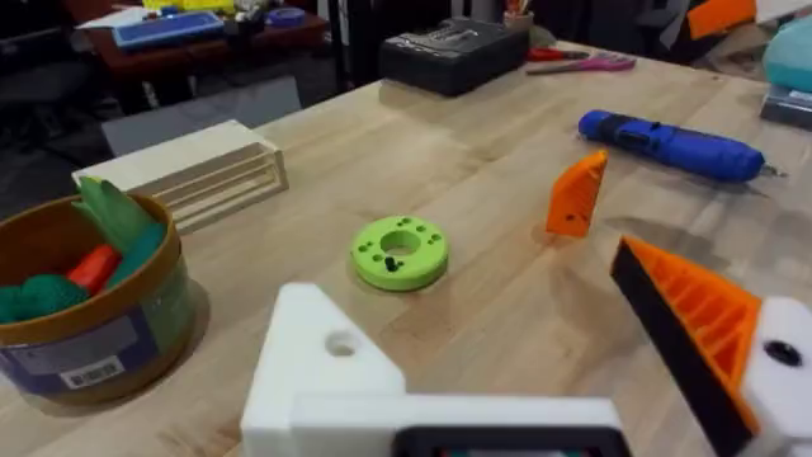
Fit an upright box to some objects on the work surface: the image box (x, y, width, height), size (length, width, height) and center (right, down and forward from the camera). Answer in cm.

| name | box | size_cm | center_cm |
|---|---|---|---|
| green round disc | [350, 216, 98, 75] | [8.5, 8.2, 2.8] | [-0.6, 2.3, 42.4] |

